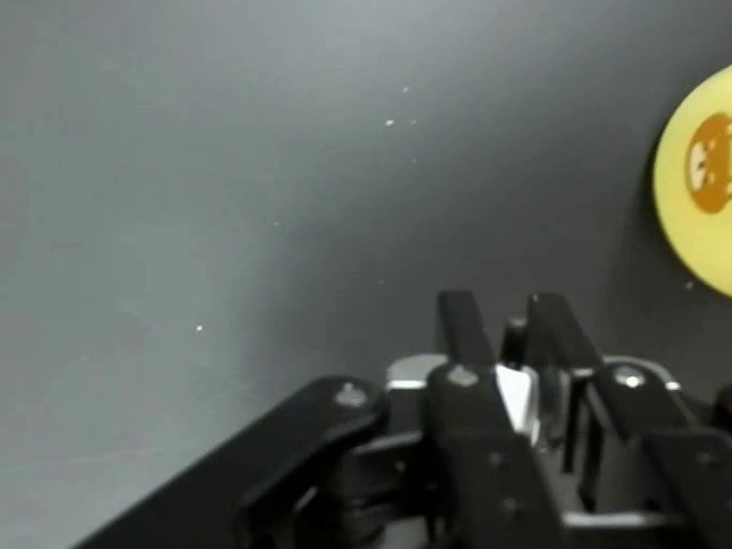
**Where along the depth axis is the spot at (392, 477), counting from the camera?**
Approximately 0.122 metres

**Please verify whether the lens is less than 0.2 metres from the spot at (448, 534).**
Yes

**how far is the spot at (448, 534) from the spot at (392, 477) in real life**
Approximately 0.028 metres

**Along the viewing direction, how far away is the spot at (49, 148)?**
Approximately 0.260 metres

**If you stretched a string from the spot at (391, 299) straight to the spot at (389, 38), how long would it be?**
Approximately 0.091 metres

**If I'm looking through this camera, how far away is the spot at (391, 299)?**
Approximately 0.271 metres

**need distance the spot at (49, 148) to the spot at (76, 295)**
Approximately 0.050 metres

